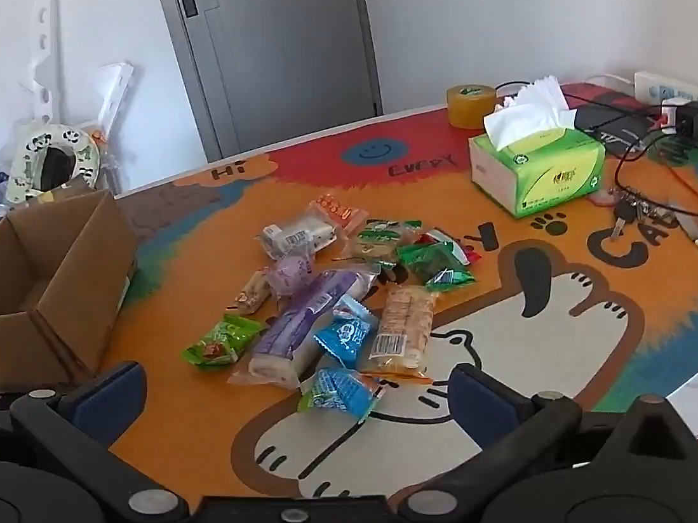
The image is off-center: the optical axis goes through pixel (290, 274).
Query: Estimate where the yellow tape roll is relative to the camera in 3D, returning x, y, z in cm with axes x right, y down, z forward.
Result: (26.1, -22.1, 65.3)
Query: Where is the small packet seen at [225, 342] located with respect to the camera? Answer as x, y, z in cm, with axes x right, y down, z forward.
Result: (-5.5, 7.1, 37.1)
